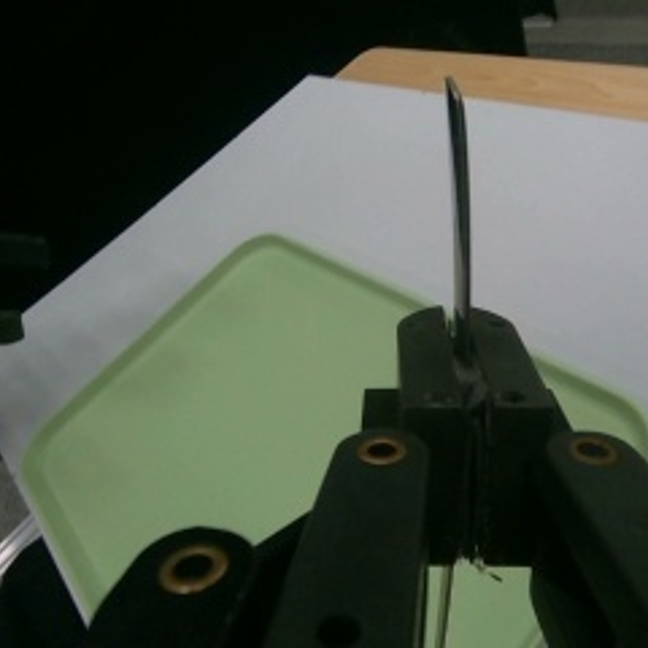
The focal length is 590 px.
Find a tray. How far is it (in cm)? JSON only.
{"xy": [193, 438], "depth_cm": 40.2}
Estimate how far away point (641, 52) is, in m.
1.63
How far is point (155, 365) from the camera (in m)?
0.47
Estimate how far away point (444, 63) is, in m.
0.66
